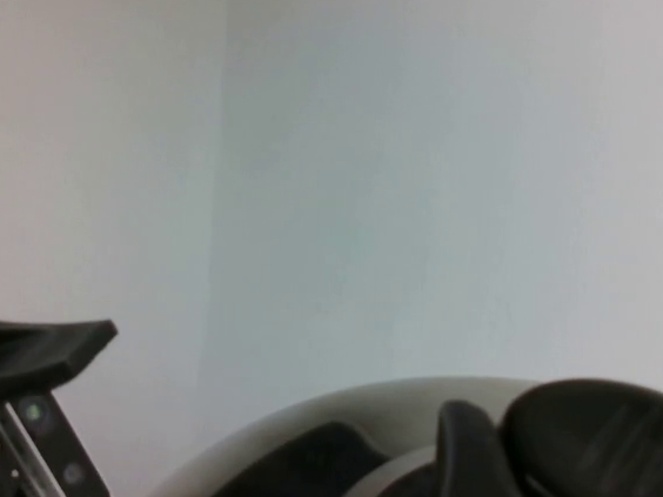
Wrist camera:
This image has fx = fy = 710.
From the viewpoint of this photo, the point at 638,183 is 58.2 centimetres away.
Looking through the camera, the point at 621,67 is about 59.7 centimetres away.
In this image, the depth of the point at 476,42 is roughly 66.0 centimetres.
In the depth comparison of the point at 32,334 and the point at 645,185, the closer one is the point at 32,334.
